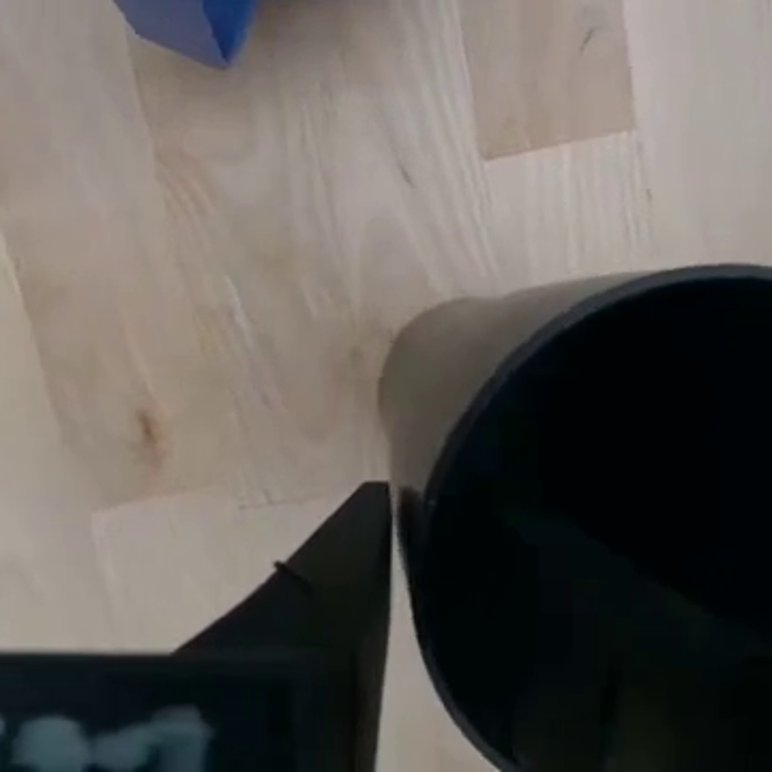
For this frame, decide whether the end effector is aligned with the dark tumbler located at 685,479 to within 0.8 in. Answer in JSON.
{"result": false}
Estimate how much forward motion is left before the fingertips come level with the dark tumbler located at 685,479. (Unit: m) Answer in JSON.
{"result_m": 0.016}
